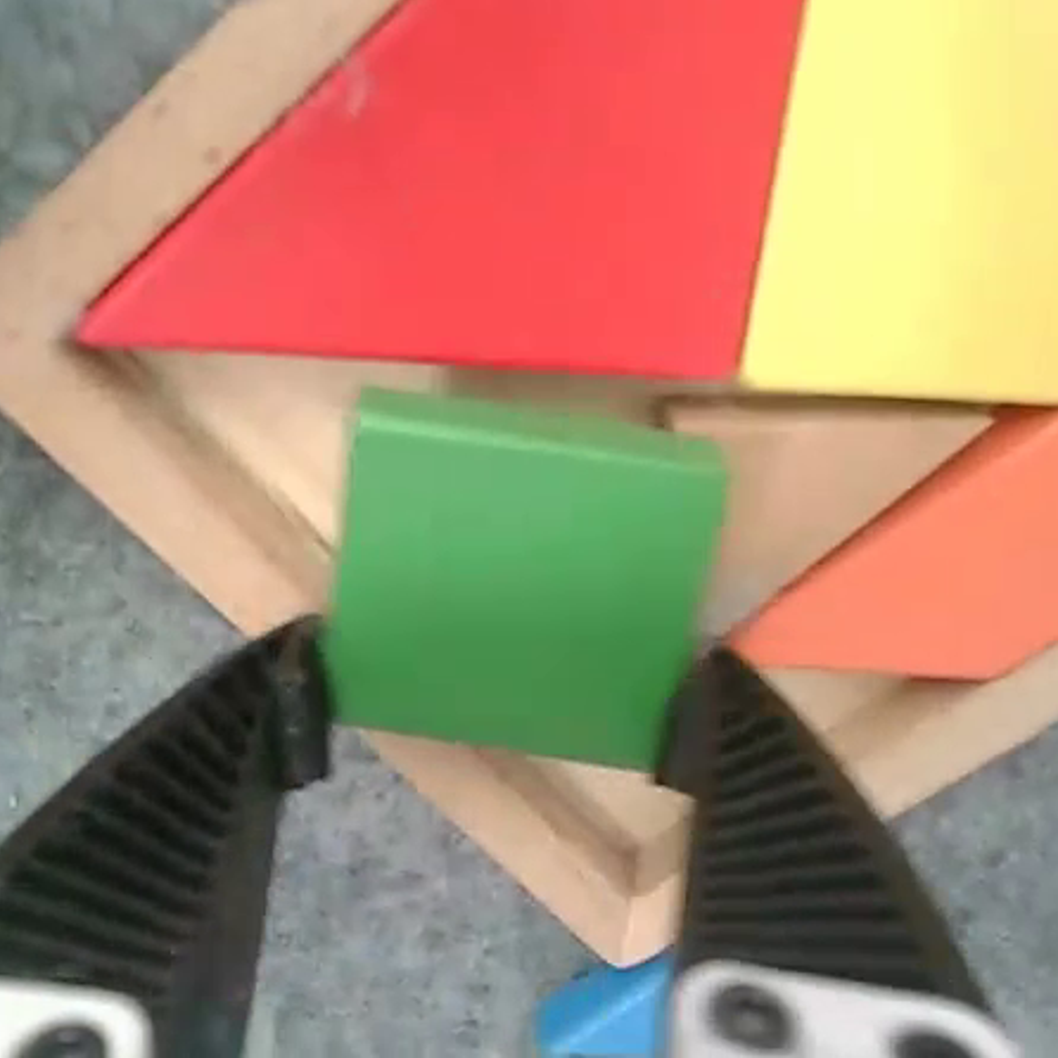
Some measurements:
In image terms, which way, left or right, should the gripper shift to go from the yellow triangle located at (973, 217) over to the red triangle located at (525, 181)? left
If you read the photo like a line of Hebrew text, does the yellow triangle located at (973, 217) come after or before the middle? before
